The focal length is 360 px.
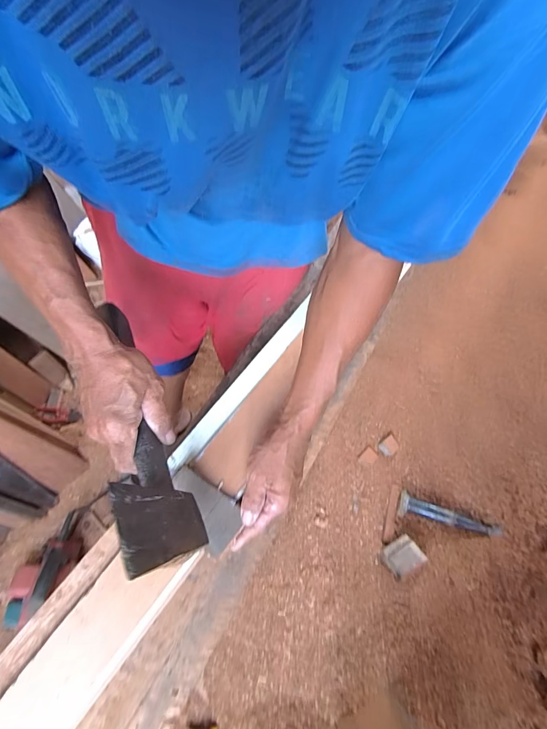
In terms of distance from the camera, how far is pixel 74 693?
0.339m

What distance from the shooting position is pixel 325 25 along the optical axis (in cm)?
20.6

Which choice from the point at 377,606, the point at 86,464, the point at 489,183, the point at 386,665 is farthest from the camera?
the point at 86,464

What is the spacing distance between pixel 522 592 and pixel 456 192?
0.629 m

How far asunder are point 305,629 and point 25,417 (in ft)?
3.259

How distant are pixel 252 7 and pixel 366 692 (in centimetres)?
79.3

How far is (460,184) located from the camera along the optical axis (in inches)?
11.34

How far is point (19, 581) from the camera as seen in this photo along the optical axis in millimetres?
813

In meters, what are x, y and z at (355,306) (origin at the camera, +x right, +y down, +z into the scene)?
(0.087, -0.061, 0.391)

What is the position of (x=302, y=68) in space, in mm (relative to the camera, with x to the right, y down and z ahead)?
(18, -185, 235)

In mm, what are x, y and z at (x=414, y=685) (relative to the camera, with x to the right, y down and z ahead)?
(210, 479, 526)

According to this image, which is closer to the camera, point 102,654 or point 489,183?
point 489,183

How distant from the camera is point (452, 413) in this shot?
2.473 ft

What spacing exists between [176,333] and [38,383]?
2.405 feet

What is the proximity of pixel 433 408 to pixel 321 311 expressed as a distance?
48.4cm

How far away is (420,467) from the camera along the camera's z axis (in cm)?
72.3

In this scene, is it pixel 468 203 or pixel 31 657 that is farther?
pixel 31 657

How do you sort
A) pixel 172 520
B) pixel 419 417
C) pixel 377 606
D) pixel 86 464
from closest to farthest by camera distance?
1. pixel 172 520
2. pixel 377 606
3. pixel 419 417
4. pixel 86 464

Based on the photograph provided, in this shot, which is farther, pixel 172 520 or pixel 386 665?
pixel 386 665

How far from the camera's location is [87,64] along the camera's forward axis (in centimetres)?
20.2

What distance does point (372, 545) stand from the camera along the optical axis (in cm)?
66.9

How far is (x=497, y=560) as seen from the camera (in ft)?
2.021

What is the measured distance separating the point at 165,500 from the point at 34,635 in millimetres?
222
